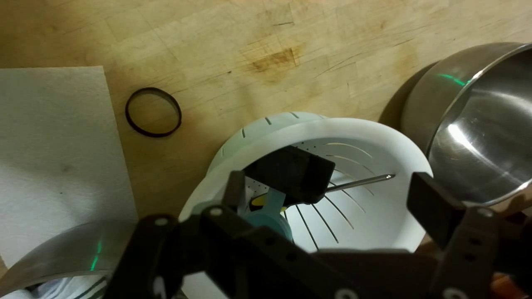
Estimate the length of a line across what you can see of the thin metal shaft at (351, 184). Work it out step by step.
Physical size ≈ 8.0 cm
Opposite edges: (326, 190), (395, 175)
Size in the image = √((395 − 326)² + (190 − 175)²) = 71 px
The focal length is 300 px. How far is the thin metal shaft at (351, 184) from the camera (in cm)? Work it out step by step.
Distance = focal length × physical size / size in the image = 300 × 8.0 / 71 = 33.8 cm
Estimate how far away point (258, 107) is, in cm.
38.9
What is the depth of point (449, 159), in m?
0.460
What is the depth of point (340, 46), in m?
0.378
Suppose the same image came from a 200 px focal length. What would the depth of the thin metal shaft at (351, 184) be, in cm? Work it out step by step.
Distance = focal length × physical size / size in the image = 200 × 8.0 / 71 = 22.5 cm
